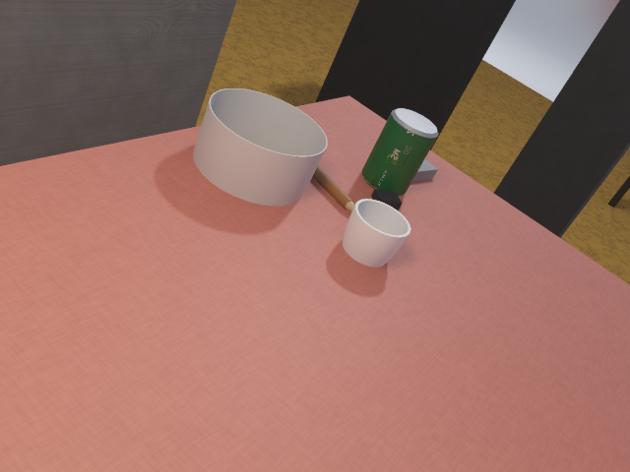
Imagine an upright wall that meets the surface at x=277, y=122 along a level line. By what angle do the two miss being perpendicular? 89 degrees
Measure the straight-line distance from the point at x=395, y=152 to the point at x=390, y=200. 7 cm
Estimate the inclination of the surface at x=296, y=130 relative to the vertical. 1 degree
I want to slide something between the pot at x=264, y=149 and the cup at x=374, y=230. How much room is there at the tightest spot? 7 cm
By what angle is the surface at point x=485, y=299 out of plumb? 90 degrees
